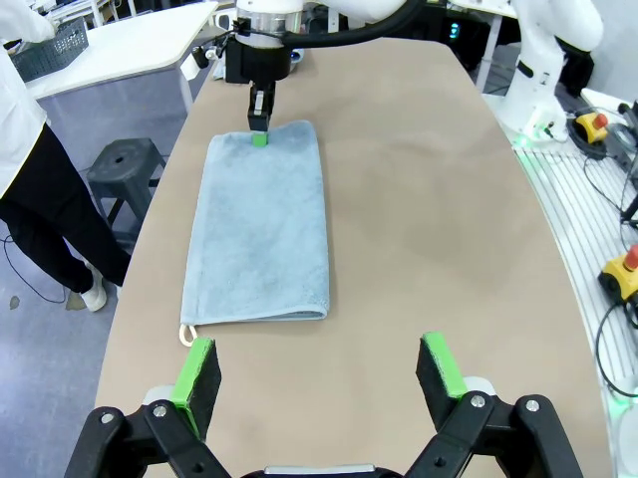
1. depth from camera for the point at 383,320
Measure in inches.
15.4 inches
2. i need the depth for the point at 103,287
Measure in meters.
1.389 meters
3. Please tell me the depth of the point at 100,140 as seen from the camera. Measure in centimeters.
207.0 centimeters
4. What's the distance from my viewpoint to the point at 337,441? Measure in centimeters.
31.5 centimeters
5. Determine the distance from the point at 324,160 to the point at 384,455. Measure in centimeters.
41.6 centimeters
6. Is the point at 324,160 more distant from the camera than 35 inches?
no
